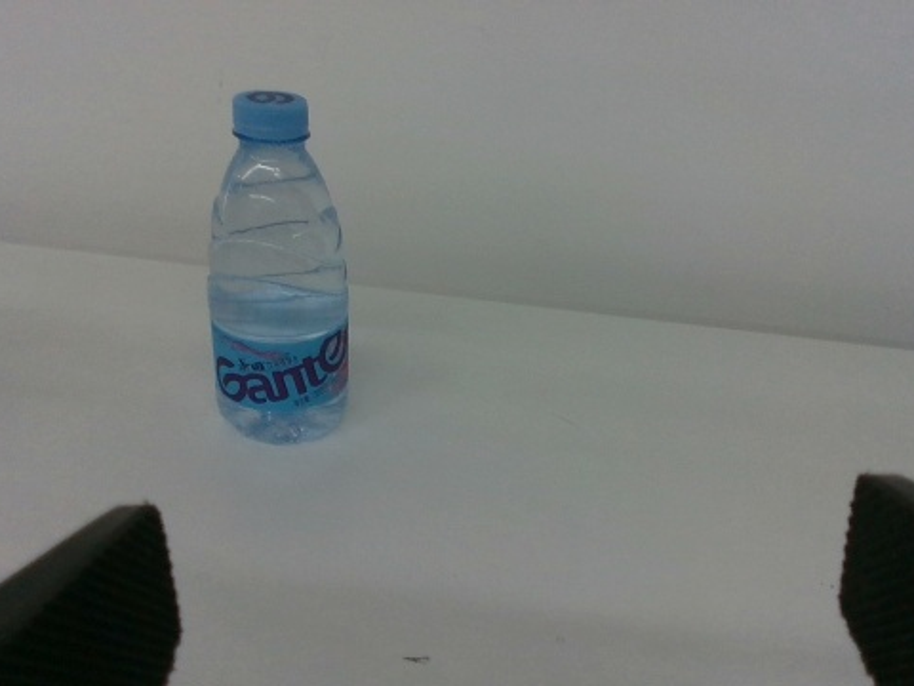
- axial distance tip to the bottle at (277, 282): 0.27 m
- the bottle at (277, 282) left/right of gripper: left
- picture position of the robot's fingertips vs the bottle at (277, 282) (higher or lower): lower
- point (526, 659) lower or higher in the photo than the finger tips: lower
